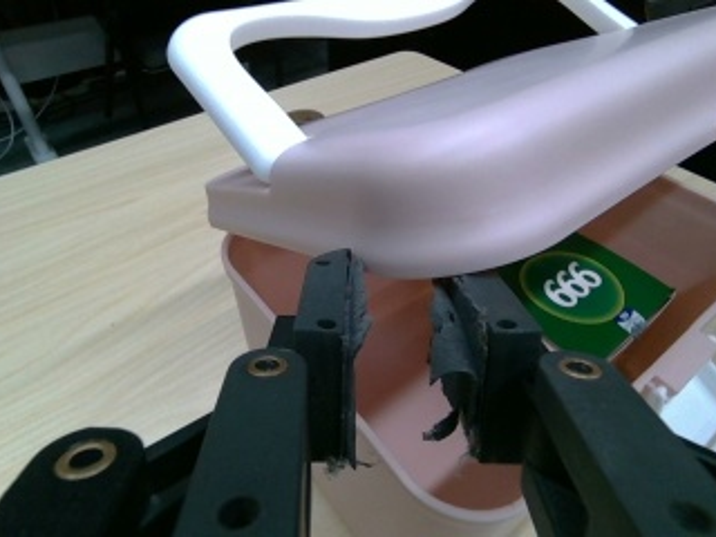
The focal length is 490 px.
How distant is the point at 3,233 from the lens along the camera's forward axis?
1.299ft

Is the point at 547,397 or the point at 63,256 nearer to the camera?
the point at 547,397

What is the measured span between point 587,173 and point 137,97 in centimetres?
131.4

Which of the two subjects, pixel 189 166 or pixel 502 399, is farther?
pixel 189 166

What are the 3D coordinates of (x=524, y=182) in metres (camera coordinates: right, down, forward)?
(0.034, -0.017, 0.098)

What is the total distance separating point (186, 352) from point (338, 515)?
144 millimetres

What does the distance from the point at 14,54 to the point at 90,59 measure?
0.655ft

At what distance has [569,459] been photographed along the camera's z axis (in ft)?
0.198

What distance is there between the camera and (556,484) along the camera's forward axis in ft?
0.234

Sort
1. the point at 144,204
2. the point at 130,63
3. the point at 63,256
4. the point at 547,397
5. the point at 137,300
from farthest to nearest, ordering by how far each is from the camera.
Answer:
1. the point at 130,63
2. the point at 144,204
3. the point at 63,256
4. the point at 137,300
5. the point at 547,397

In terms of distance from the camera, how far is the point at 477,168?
9.4cm

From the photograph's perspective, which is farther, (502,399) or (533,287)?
(533,287)

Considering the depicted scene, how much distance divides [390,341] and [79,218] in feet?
0.955

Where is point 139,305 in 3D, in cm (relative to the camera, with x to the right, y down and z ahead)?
(-15.6, 2.6, 34.6)

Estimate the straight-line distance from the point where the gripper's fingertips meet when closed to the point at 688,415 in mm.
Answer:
142

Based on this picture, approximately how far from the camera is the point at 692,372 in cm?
16.9

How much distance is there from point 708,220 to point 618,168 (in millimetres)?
166

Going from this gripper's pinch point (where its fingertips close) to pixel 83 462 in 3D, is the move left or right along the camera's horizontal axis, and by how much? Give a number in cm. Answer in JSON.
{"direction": "left", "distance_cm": 4.2}

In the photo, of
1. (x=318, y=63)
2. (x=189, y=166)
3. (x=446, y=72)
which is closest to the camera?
(x=189, y=166)

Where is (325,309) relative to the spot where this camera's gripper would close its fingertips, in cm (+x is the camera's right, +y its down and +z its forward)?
(-1.5, -0.1, -3.2)

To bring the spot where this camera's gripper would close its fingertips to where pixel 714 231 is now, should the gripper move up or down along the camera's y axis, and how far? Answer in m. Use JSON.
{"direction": "up", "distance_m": 0.026}

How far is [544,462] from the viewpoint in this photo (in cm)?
7.3

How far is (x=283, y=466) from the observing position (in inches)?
2.05

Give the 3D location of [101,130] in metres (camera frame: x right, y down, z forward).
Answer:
(-0.874, -0.470, 1.644)

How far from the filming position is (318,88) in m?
0.608

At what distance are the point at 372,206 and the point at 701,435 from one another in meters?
0.167

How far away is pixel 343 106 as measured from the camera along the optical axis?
1.878 ft
